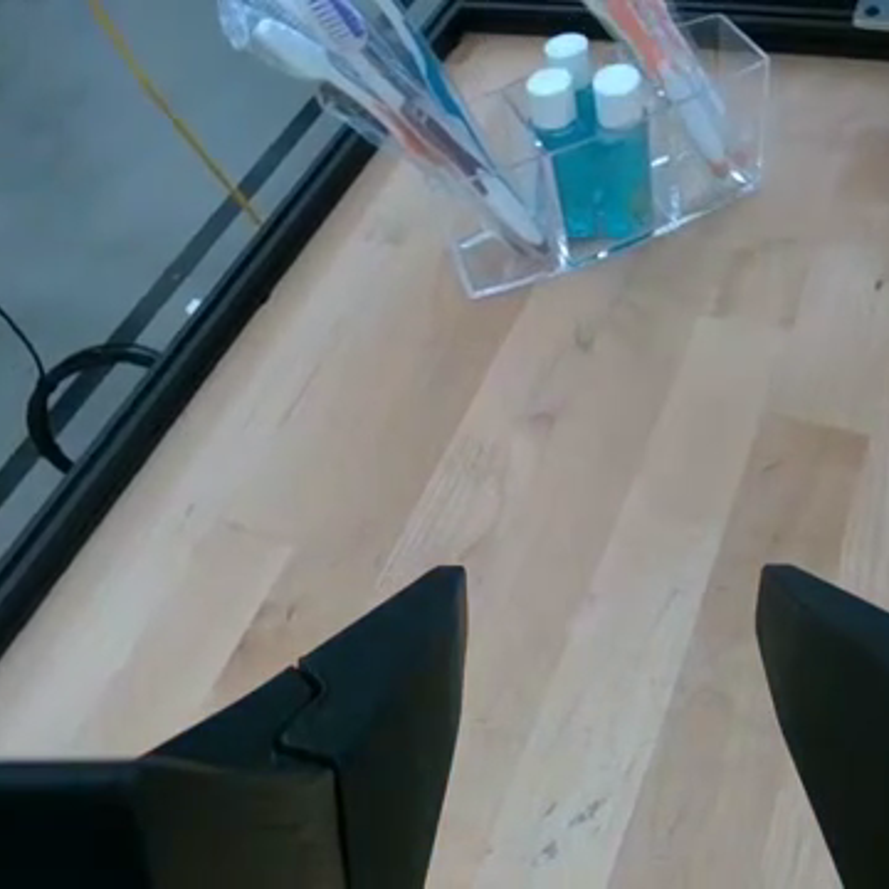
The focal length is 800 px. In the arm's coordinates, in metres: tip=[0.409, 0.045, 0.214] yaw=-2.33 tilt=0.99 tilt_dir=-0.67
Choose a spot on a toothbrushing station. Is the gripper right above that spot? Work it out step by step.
Toothbrushing station: pixel (603, 134)
Going straight down, the gripper lands at: (652, 862)
Error right in the image ~ 0.005 m (measured in the arm's xy plane; from this camera angle, the point appears left of the landing spot)
Error up in the image ~ 0.310 m
Image right, in the arm's axes = (cos(yaw), sin(yaw)) = (cos(-2.33), sin(-2.33)) = (-0.688, -0.725)
Image up, in the arm's axes = (-sin(yaw), cos(yaw)) = (0.725, -0.688)
Move = error right * image right + error up * image up = 0.005 * (-0.688, -0.725) + 0.310 * (0.725, -0.688) = (0.221, -0.217) m
Target = tip + move = (0.409, 0.045) + (0.221, -0.217) = (0.630, -0.172) m
Distance to move = sqrt(0.221**2 + (-0.217)**2) = 0.310 m
Lined up (within 0.02 m)? 0.310 >= 0.02, so no
